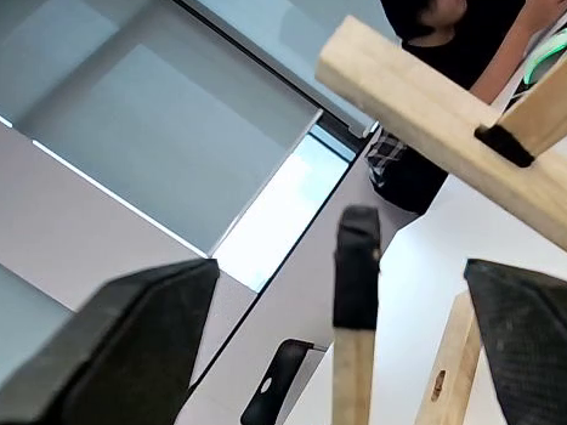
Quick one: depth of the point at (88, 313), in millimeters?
65 mm
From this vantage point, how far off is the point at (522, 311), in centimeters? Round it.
7 cm
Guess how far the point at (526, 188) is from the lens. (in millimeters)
167 mm
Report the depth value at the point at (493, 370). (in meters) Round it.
0.08 m
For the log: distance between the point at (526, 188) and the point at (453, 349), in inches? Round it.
8 in
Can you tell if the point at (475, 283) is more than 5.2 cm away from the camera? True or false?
true
